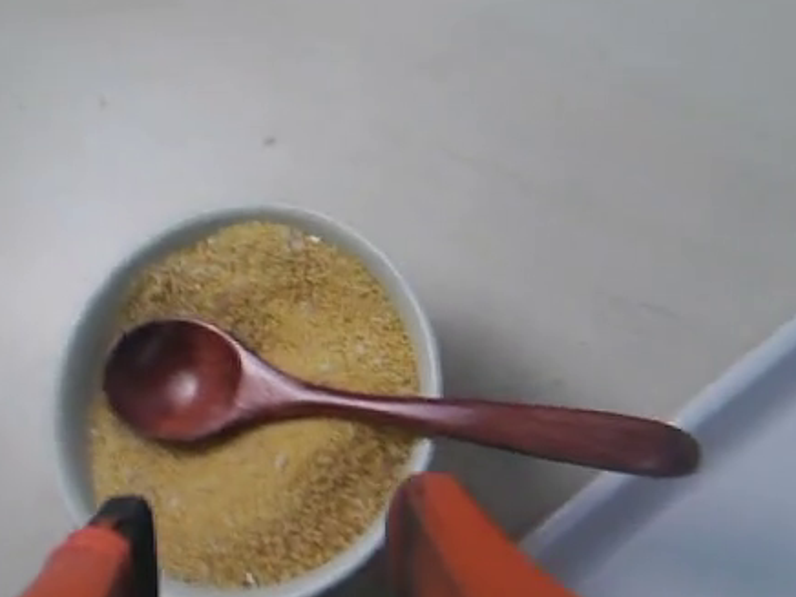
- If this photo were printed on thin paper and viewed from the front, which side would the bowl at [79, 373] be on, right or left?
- left
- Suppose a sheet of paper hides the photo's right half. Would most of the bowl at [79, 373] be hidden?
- no
